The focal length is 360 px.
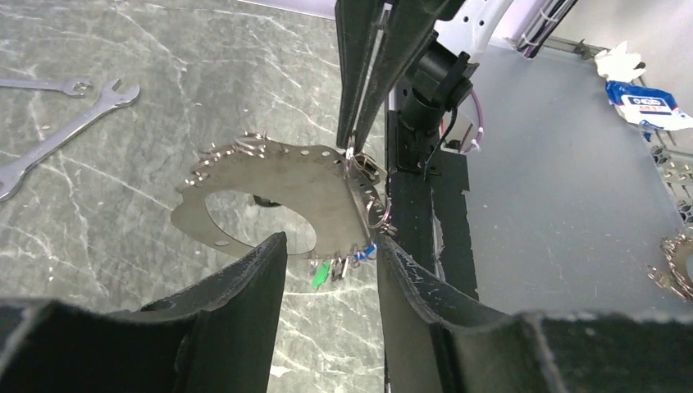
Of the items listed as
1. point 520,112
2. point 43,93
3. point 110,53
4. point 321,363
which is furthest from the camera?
point 520,112

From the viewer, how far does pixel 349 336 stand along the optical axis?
0.393 metres

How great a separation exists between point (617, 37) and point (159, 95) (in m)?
1.074

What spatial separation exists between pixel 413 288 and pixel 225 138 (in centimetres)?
45.5

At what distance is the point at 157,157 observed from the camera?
0.456m

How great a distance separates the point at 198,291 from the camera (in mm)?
87

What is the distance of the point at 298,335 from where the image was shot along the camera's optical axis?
15.09 inches

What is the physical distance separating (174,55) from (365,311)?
479 millimetres

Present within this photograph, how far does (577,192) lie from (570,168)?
0.152 feet

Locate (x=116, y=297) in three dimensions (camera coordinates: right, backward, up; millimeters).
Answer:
(-242, -368, -106)

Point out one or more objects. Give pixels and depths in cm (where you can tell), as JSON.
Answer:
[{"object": "desk", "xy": [98, 246], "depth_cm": 38.9}, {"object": "keyring", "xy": [380, 215]}]

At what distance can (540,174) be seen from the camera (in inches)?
22.28

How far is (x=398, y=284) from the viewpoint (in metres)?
0.093

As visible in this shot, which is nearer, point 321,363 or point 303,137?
point 321,363

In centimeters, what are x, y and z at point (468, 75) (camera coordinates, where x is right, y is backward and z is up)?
(15.5, -44.9, 15.4)

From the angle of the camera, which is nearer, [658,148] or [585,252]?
[585,252]

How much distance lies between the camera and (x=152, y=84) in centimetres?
51.3

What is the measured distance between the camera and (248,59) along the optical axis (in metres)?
0.575
